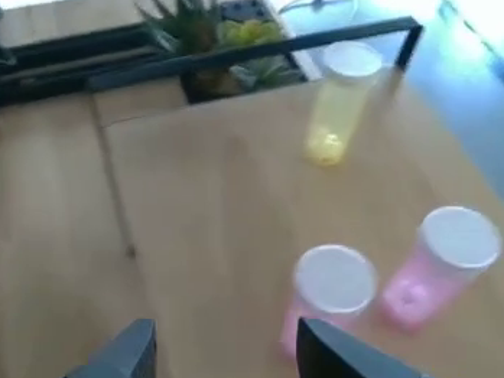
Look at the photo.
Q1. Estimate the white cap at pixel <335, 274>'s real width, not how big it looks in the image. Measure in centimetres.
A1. about 2.7 centimetres

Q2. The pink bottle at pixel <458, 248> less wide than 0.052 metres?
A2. yes

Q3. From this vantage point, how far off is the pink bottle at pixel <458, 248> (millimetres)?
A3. about 161 millimetres

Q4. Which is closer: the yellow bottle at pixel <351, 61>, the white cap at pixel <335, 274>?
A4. the white cap

